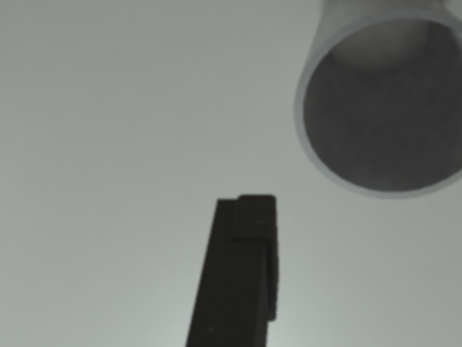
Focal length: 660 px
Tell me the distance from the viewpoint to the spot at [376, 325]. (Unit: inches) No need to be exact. 14 in
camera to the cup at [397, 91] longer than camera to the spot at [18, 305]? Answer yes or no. no
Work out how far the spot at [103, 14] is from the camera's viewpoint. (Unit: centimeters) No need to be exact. 28 cm
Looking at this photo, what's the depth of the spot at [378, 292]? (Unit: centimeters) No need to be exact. 35 cm
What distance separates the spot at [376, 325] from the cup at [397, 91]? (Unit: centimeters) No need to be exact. 15 cm
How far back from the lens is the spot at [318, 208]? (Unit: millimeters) 326 mm
